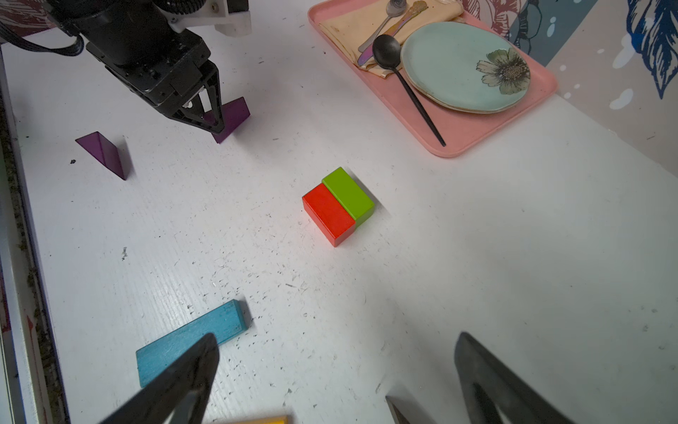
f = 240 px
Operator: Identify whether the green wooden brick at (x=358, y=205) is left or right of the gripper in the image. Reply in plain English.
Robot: Horizontally, the green wooden brick at (x=358, y=205) is offset from the gripper to the right.
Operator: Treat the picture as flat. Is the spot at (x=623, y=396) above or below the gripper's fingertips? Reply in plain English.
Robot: In the picture, the spot at (x=623, y=396) is below the gripper's fingertips.
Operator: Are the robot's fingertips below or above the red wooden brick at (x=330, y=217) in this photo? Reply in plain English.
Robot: The robot's fingertips appear below the red wooden brick at (x=330, y=217) in the photo.
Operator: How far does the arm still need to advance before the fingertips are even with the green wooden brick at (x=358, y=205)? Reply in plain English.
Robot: Counting only the direction the gripper points, the green wooden brick at (x=358, y=205) is ahead of the jaw tips by 172 millimetres.
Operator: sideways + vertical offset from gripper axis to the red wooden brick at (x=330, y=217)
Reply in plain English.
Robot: Aligning the claw with the red wooden brick at (x=330, y=217) in the gripper's frame takes 9 millimetres left and 32 millimetres down.
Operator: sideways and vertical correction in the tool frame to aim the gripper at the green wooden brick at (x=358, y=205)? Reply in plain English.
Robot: The in-plane displacement from the gripper axis to the green wooden brick at (x=358, y=205) amounts to 22 millimetres right and 24 millimetres down.
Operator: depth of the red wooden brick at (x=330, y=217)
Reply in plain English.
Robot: The distance from the camera to the red wooden brick at (x=330, y=217) is 254 millimetres.
